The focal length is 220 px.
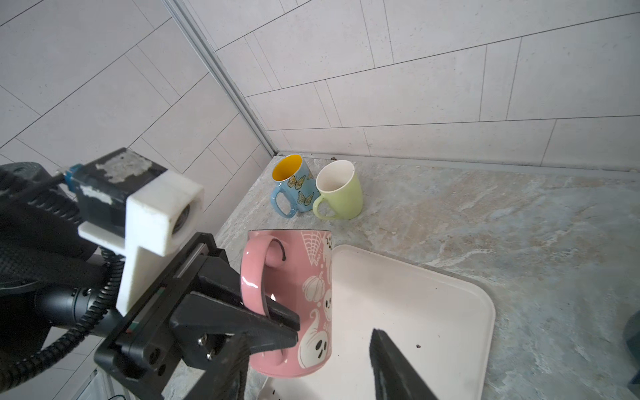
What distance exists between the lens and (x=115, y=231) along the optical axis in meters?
0.11

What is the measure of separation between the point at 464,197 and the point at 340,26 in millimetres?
376

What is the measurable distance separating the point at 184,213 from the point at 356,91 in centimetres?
49.2

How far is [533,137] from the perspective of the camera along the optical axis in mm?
381

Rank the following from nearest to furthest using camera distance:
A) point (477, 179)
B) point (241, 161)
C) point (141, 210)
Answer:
point (141, 210)
point (477, 179)
point (241, 161)

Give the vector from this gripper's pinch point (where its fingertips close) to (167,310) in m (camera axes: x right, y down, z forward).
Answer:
(-0.085, 0.003, 0.043)

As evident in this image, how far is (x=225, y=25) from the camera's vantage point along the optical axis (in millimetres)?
553

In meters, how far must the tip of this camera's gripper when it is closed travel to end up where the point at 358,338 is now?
0.31

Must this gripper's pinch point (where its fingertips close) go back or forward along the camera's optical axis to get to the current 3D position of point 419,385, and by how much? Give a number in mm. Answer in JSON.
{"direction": "back", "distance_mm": 32}

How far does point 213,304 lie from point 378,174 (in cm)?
48.3

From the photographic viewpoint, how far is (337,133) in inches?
24.74

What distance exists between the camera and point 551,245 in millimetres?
319

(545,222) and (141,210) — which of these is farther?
(545,222)

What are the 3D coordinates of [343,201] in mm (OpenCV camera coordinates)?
(71, -25, 451)

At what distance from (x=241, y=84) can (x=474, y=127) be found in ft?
2.06

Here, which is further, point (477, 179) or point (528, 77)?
point (477, 179)

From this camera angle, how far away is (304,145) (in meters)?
0.76

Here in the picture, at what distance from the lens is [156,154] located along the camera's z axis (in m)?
0.62

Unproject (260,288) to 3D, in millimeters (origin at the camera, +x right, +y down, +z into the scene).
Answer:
(-31, 44, 146)

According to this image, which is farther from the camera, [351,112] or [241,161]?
[241,161]

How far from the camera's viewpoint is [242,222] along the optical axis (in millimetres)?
688

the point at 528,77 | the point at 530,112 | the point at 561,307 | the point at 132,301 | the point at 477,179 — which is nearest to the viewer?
the point at 132,301

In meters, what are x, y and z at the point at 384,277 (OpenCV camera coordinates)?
(0.134, 0.103, 0.397)

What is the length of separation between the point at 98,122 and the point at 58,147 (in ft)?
0.30

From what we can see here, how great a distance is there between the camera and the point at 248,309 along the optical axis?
0.15 metres

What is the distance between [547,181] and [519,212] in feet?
0.23

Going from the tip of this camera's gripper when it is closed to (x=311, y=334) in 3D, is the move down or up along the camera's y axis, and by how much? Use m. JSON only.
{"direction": "down", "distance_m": 0.036}
